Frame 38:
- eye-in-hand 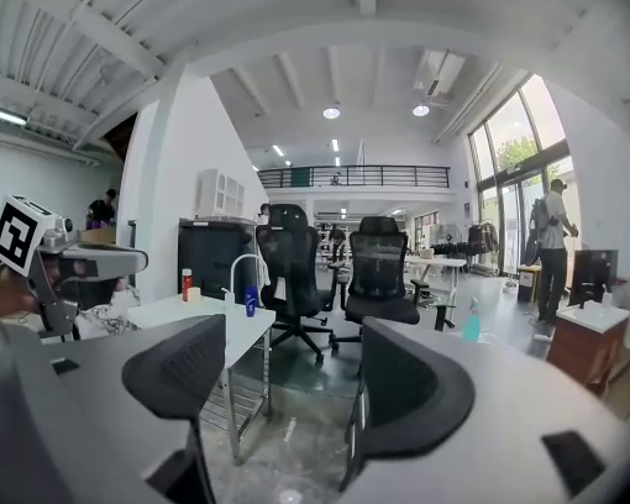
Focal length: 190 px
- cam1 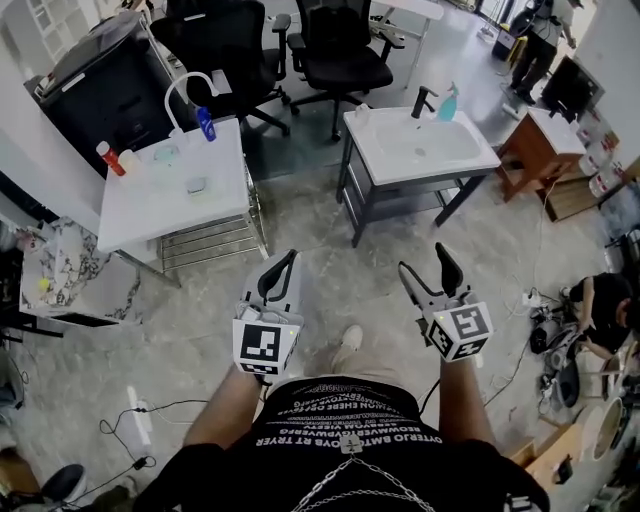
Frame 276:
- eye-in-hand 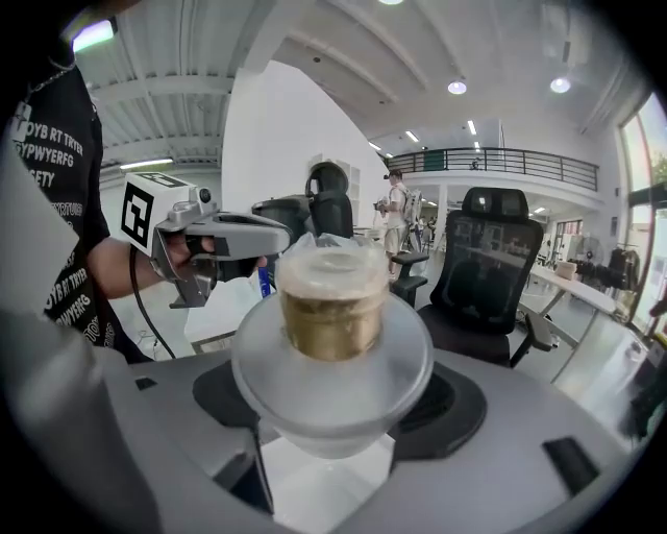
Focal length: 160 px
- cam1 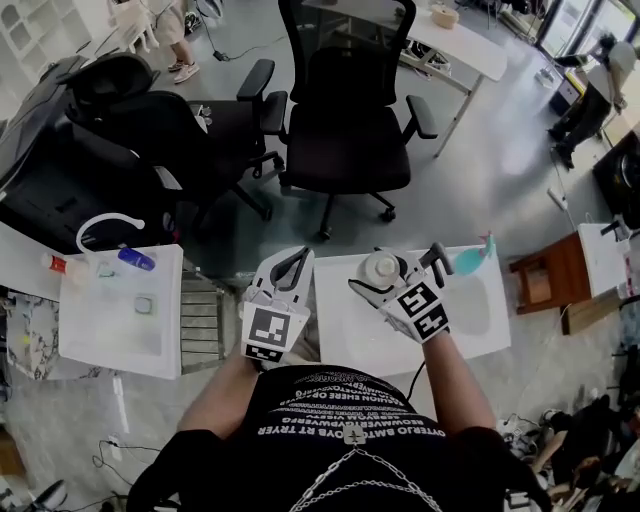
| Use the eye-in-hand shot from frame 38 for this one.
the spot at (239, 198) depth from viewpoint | 3.12 m |
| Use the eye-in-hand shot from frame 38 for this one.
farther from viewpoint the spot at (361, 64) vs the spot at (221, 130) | The spot at (361, 64) |
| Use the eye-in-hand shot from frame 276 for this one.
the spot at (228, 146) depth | 0.94 m |
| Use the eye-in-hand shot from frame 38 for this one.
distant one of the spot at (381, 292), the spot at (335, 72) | The spot at (335, 72) |
